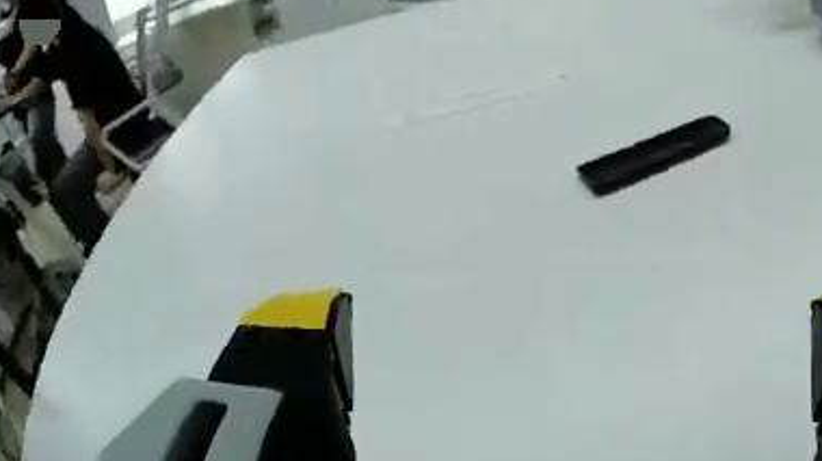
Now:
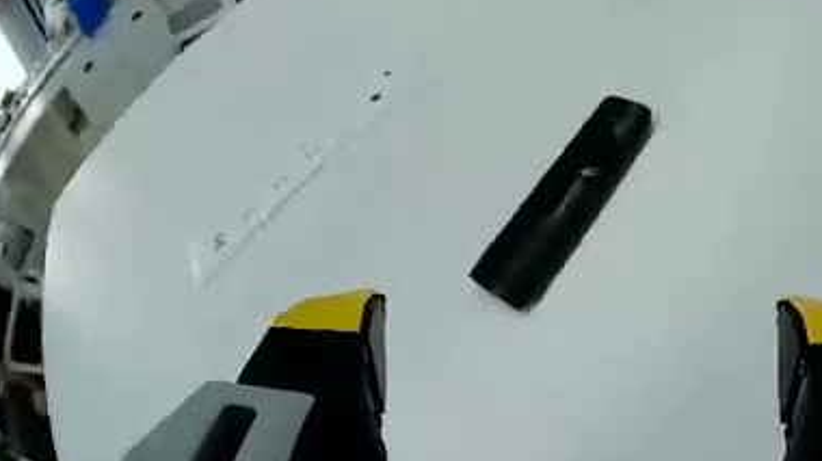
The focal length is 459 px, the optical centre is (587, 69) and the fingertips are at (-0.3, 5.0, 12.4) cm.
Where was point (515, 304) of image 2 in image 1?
[598, 191]
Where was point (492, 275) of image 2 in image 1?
[589, 172]
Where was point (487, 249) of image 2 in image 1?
[593, 160]
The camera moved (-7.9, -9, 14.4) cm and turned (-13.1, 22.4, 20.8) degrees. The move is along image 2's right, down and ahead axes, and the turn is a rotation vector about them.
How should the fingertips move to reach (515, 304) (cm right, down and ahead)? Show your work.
Same point in image 1: (598, 191)
Lens distortion: too large to triangulate
Depth by eye ≈ 21.7 cm
Right of the camera ≈ -3.8 cm
Down from the camera ≈ 12.3 cm
From the fingertips = (right, down, depth) - fingertips = (-3.8, 12.3, 21.7) - (-0.3, 5.0, 12.4) = (-3.5, 7.3, 9.3) cm
Between the fingers? no
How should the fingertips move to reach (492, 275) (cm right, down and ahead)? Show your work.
Same point in image 1: (589, 172)
Lens distortion: too large to triangulate
Depth by eye ≈ 22.9 cm
Right of the camera ≈ -5.2 cm
Down from the camera ≈ 11.2 cm
From the fingertips = (right, down, depth) - fingertips = (-5.2, 11.2, 22.9) - (-0.3, 5.0, 12.4) = (-4.9, 6.2, 10.5) cm
Between the fingers? no
